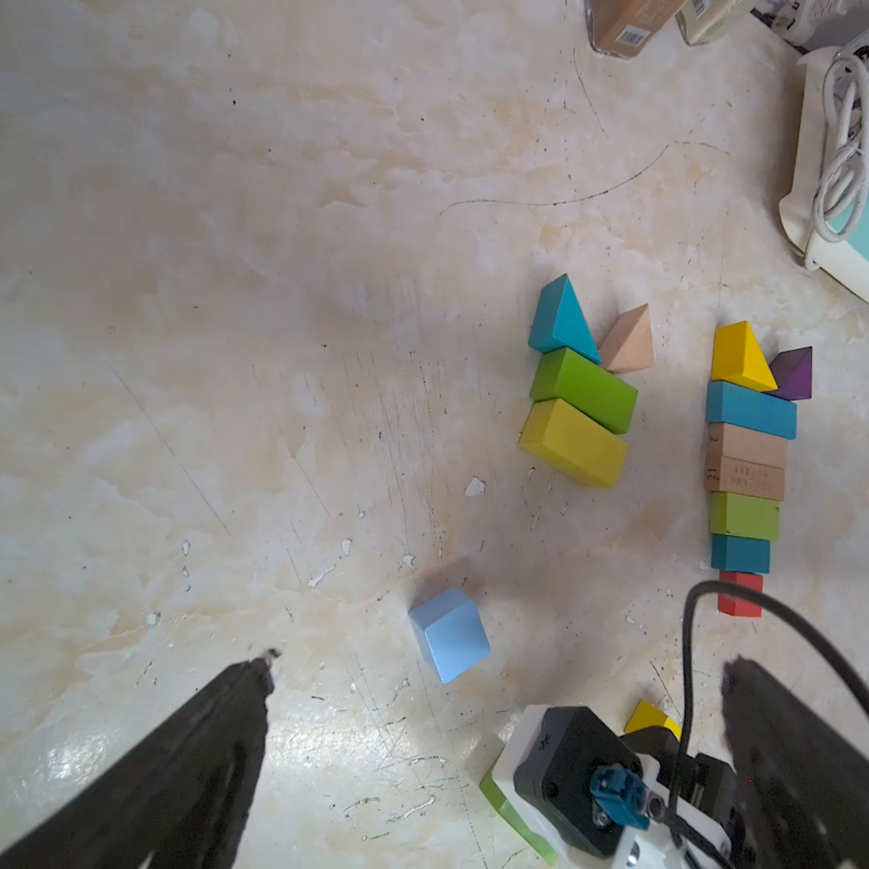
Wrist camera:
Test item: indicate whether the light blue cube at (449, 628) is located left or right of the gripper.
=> left
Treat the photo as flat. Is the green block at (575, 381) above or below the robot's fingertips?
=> Above.
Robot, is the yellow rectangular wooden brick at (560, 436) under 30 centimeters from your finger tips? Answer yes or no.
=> Yes.
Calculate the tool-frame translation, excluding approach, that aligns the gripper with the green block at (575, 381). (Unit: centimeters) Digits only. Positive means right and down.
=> (+5.5, +2.8)
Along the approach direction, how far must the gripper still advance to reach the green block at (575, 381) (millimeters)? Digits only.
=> 211
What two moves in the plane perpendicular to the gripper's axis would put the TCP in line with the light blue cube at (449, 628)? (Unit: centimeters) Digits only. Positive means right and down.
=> (-1.8, +11.7)
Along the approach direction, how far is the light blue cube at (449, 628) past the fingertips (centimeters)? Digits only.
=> 11.5
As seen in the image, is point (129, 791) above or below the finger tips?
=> Below.
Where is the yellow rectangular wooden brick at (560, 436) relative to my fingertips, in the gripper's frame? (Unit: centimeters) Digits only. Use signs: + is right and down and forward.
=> (+4.6, +5.3, +19.2)
